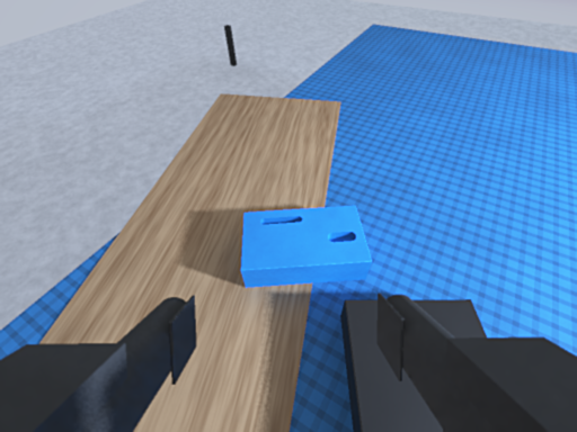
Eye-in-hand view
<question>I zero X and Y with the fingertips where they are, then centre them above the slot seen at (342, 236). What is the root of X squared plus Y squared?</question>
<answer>11.7 centimetres</answer>
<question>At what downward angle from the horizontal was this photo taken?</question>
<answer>49°</answer>
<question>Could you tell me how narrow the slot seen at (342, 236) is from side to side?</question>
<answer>1.1 centimetres</answer>
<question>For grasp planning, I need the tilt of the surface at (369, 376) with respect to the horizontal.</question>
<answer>0°</answer>
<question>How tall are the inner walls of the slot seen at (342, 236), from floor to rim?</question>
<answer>0.9 centimetres</answer>
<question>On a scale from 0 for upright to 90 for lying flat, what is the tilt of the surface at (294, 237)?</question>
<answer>90°</answer>
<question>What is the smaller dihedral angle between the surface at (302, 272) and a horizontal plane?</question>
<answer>90°</answer>
